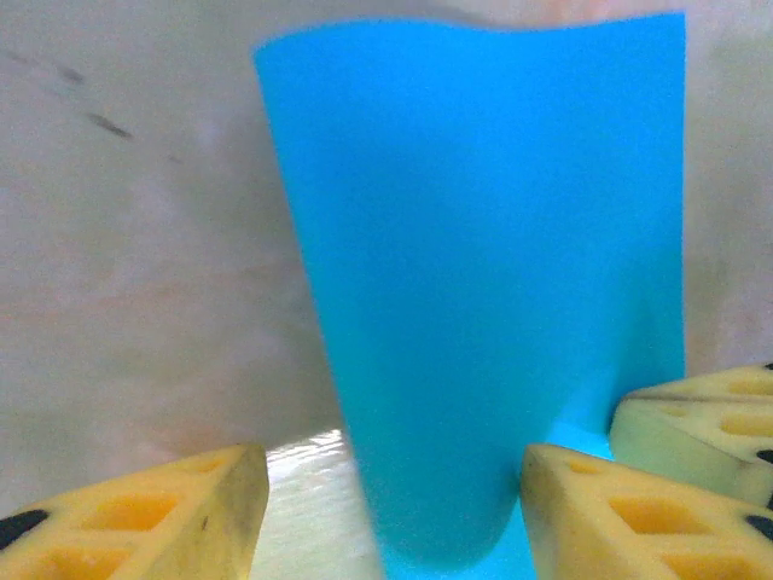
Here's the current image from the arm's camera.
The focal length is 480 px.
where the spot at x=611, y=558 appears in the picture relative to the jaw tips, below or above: Below
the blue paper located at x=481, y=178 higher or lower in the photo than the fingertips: Higher
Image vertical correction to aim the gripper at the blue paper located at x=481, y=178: Up
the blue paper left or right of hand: Right
